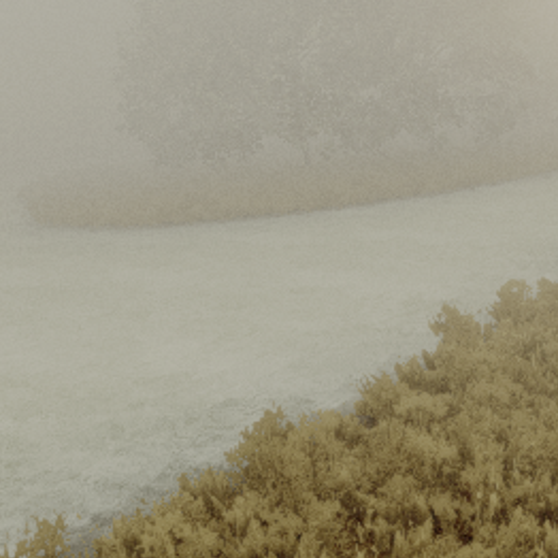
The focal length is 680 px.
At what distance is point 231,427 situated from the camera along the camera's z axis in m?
8.15

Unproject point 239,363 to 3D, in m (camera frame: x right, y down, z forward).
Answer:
(-0.62, 1.37, 10.77)

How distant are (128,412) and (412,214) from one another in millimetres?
15889

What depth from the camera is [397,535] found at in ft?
15.6

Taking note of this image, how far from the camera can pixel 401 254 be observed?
1759 cm

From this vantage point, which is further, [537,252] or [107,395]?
[537,252]

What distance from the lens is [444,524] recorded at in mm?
5226

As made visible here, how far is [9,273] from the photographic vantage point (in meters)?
20.0

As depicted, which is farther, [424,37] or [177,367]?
[424,37]

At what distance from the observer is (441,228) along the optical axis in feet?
67.0

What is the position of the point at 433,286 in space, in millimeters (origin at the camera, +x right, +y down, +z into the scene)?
(3177, 201, 14024)

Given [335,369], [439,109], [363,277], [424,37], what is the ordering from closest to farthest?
[335,369] < [363,277] < [439,109] < [424,37]

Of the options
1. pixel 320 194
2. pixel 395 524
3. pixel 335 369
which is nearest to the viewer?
pixel 395 524

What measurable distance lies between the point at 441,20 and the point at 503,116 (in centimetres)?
619

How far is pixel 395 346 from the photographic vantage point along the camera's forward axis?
1039 cm

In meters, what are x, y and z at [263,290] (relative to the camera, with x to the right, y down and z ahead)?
(-0.35, 0.32, 15.42)

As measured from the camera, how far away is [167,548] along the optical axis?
15.5 ft

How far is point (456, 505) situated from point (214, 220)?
68.8 feet

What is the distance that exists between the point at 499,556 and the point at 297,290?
416 inches

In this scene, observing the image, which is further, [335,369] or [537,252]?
[537,252]

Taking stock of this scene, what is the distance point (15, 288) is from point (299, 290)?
7896mm

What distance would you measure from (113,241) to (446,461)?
62.0ft
